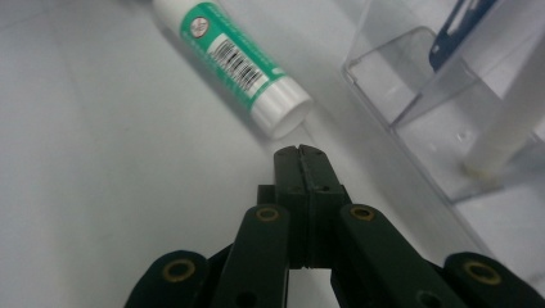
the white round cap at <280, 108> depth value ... 12 centimetres
